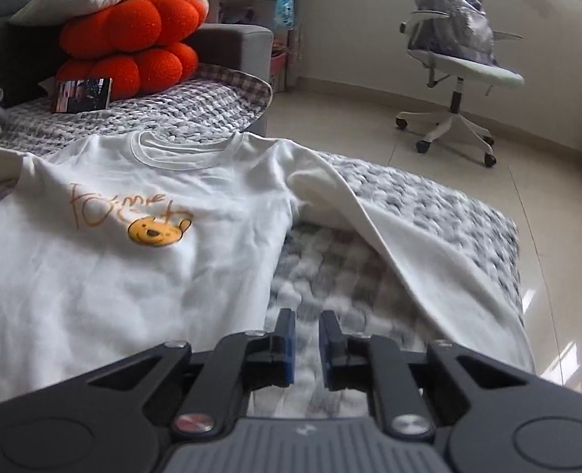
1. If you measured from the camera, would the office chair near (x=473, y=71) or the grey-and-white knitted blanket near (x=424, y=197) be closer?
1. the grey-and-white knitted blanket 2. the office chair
1.
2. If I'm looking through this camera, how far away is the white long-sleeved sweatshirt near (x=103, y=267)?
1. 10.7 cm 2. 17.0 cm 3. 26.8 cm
3.
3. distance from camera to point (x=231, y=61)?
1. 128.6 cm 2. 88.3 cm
2.
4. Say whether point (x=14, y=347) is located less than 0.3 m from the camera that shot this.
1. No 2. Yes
2.
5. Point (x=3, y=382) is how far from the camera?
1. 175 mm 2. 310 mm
1.
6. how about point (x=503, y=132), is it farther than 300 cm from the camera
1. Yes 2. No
2.
